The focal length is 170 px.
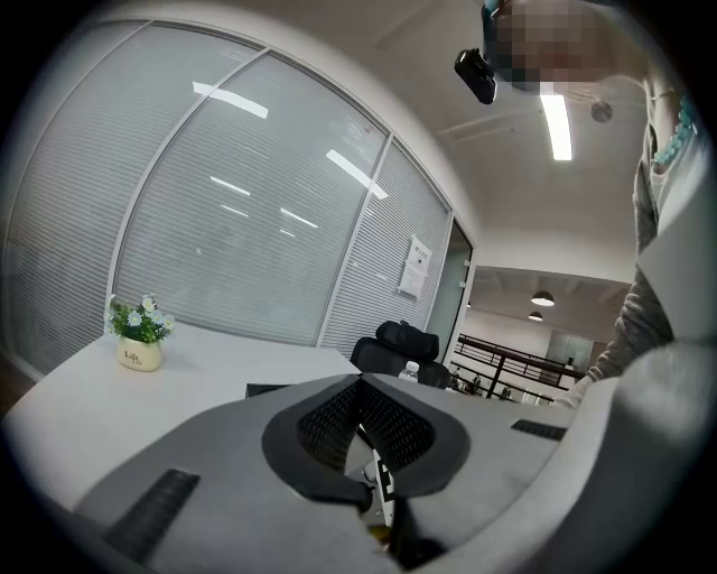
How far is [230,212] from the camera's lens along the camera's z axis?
2.051ft

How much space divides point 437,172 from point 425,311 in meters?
1.51

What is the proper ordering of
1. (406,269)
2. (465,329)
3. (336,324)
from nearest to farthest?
1. (336,324)
2. (406,269)
3. (465,329)

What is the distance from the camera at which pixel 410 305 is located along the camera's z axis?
150.6cm

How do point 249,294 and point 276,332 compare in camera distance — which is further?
point 276,332

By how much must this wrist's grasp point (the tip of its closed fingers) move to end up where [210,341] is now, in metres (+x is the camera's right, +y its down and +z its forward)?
(-0.614, 0.159, 0.426)

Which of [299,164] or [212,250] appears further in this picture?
[299,164]

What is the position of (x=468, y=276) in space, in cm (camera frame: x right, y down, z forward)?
(169.5, -19.8, 236.7)

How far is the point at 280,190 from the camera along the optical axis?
742mm

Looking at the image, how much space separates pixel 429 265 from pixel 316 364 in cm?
139.2

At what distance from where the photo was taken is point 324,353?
90.6cm

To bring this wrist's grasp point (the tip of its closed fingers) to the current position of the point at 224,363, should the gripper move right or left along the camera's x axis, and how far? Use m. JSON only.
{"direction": "left", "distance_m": 0.462}

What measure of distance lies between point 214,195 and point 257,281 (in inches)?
18.00

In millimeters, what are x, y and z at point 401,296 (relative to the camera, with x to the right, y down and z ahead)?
(355, 64, 1412)

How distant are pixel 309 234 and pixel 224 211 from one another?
43.8cm

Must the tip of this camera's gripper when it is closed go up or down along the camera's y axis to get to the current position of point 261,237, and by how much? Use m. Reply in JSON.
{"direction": "up", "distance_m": 0.305}

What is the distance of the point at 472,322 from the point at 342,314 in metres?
5.47

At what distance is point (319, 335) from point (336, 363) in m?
0.22

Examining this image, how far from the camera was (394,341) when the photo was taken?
0.93m

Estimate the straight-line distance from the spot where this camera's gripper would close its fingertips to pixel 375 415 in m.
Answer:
0.03

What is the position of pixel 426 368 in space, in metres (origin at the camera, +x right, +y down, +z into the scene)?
(0.340, 0.407, 0.789)

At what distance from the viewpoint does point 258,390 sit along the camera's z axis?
0.31 metres

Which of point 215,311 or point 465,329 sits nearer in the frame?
point 215,311

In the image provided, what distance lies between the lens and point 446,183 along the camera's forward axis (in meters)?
1.64

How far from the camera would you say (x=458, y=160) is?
5.838 ft

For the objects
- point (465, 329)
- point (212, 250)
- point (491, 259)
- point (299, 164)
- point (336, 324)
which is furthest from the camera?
point (465, 329)

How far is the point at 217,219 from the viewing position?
598 mm
